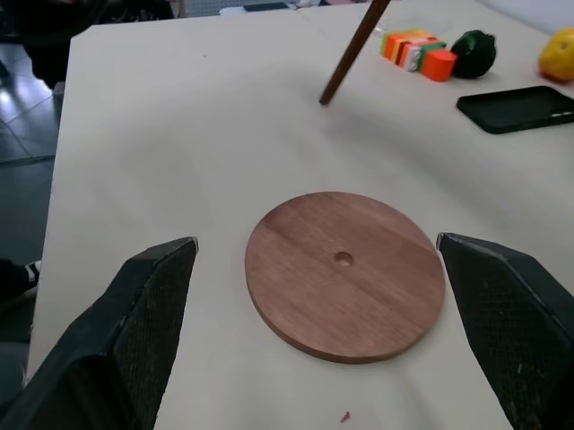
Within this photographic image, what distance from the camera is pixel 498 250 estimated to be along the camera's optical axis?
0.08 metres

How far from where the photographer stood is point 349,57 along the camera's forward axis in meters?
0.32

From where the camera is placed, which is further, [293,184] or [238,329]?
[293,184]

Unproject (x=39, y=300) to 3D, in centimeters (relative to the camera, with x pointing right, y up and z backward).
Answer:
(-16.2, -5.7, -23.4)

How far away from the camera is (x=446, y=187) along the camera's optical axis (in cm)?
33.2

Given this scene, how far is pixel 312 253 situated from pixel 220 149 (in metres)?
0.16

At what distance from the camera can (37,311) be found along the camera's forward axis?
9.02 inches

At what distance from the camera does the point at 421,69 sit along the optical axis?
49.9 centimetres

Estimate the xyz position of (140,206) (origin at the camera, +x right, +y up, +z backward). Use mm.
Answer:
(-118, 7, -294)

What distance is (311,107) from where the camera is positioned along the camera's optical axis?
0.42m

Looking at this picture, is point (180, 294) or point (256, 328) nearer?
point (180, 294)

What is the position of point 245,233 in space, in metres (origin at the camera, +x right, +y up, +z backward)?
(-0.029, -0.015, -0.279)

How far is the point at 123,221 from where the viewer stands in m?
0.28

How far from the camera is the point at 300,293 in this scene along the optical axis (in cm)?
23.3

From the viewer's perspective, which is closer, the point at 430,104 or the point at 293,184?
the point at 293,184

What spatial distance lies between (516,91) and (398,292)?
388 millimetres

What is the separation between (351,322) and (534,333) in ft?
0.54

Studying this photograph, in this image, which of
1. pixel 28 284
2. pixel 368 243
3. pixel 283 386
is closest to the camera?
pixel 283 386

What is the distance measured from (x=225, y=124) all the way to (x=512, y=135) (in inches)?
12.93

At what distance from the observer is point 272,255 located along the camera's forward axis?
0.829ft

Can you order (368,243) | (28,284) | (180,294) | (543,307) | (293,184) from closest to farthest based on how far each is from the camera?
1. (543,307)
2. (180,294)
3. (368,243)
4. (293,184)
5. (28,284)

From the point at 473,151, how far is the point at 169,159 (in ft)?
1.04

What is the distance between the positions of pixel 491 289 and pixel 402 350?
0.15 m
